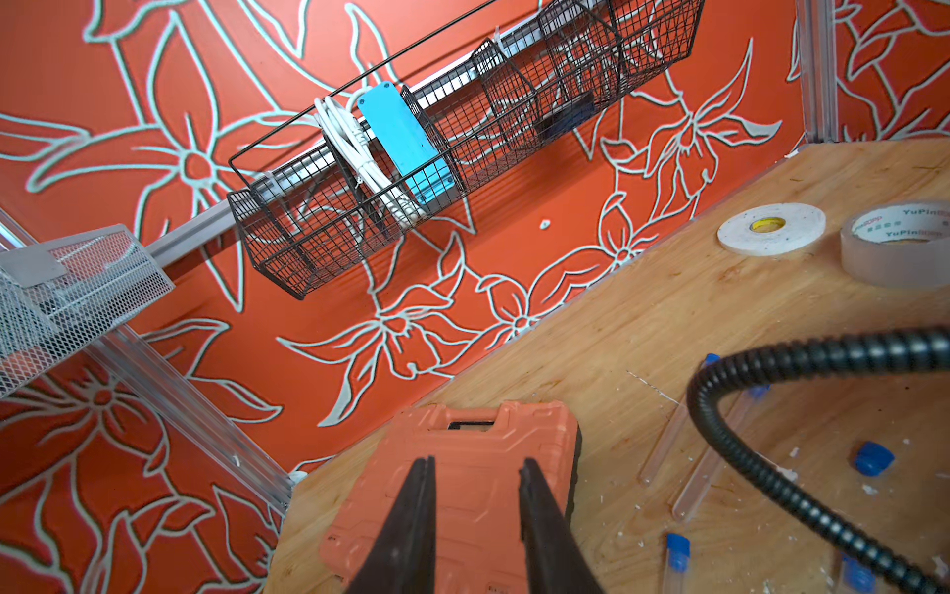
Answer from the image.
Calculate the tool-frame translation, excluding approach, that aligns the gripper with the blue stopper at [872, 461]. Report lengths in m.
0.285 m to the right, 0.128 m down.
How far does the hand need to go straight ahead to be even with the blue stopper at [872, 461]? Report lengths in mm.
100 mm.
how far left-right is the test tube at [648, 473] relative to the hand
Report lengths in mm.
159 mm to the right.
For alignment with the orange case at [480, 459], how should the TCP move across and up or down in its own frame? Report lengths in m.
0.001 m to the left, 0.224 m down.
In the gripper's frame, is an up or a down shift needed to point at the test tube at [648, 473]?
Down.
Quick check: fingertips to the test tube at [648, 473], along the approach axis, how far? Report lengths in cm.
14.6 cm.
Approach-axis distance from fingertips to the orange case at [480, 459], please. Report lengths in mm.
176 mm.
